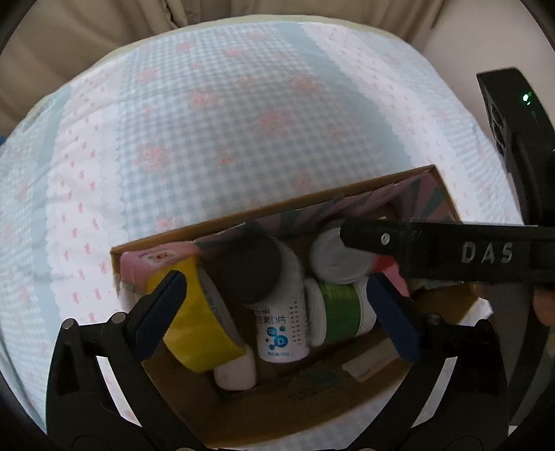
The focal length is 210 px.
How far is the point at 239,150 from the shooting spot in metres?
0.26

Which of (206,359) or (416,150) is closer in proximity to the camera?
(206,359)

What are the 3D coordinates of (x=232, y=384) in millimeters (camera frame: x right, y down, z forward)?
(-43, 167, 161)

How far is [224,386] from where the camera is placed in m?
0.16

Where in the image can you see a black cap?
(253, 267)

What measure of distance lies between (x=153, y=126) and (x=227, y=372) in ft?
1.05

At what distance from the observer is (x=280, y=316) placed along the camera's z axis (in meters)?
0.17

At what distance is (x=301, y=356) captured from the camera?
16.2 cm

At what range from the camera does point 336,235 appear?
0.619 ft

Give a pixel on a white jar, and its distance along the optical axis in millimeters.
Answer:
[330,256], 183 millimeters

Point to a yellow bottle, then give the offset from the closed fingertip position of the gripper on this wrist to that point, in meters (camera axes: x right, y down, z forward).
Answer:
(194, 322), offset (-0.056, 0.038, -0.004)

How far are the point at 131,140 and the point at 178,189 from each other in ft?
0.39

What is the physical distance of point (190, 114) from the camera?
0.26 metres

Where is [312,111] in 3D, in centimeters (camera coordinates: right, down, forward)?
(5.7, -16.5, 29.9)

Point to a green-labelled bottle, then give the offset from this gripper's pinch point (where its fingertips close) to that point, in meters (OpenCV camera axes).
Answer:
(340, 312), offset (0.057, 0.049, 0.037)

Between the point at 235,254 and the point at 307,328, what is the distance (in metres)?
0.10

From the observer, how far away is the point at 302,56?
0.34m

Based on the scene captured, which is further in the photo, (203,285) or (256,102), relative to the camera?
(256,102)

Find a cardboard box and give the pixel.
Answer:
(263, 413)

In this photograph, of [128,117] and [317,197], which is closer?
[317,197]

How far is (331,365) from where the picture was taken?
17.5 cm

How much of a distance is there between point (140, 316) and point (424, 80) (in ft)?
2.62
